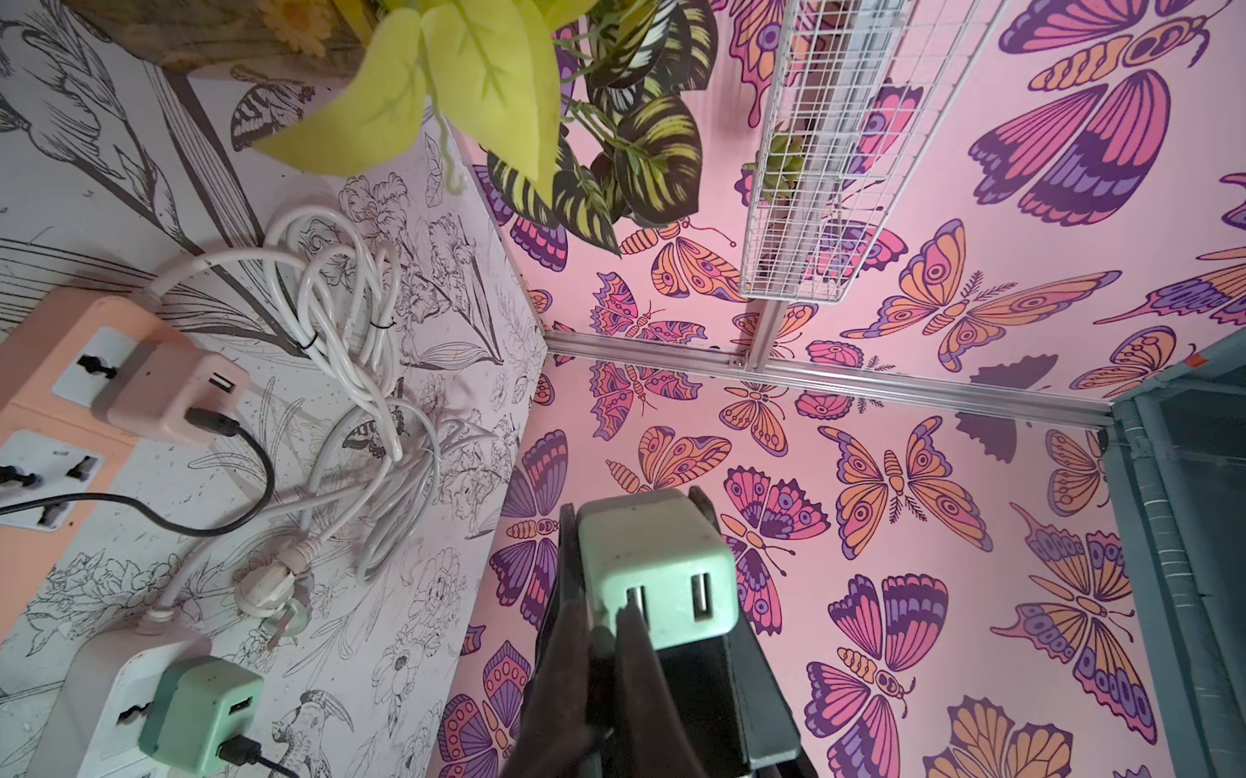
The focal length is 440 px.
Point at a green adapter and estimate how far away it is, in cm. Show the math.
Position in the image: (655, 555)
Edge pixels: (584, 581), (733, 557)
Span in pixels = √((733 - 584)² + (581 - 557)²) = 151 px
Real span ≈ 4.2 cm
Depth = focal length × real span / span in pixels = 440 × 4.2 / 151 = 12.2 cm
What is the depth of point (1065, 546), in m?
0.645
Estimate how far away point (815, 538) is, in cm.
69.7
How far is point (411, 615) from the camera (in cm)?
52.7
